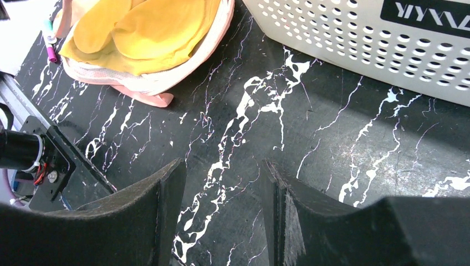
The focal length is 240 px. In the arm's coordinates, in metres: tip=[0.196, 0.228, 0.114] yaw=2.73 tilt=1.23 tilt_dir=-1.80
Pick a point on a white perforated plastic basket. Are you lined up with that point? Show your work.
White perforated plastic basket: at (413, 57)
Where the gripper would land, going straight down: (272, 180)
Error right in the image ≈ 0.118 m
Error up in the image ≈ 0.064 m
Image right, in the arm's axes = (cos(yaw), sin(yaw)) = (cos(2.73), sin(2.73)) = (-0.916, 0.400)
Image up, in the arm's axes = (-sin(yaw), cos(yaw)) = (-0.400, -0.916)
Move = error right × image right + error up × image up = 0.118 × (-0.916, 0.400) + 0.064 × (-0.400, -0.916) = (-0.134, -0.011) m
New position = tip + move = (0.196, 0.228) + (-0.134, -0.011) = (0.062, 0.217) m
Length of the move = √((-0.134)² + (-0.011)²) = 0.134 m
Lined up (within 0.02 m)? 0.134 ≥ 0.02, so no
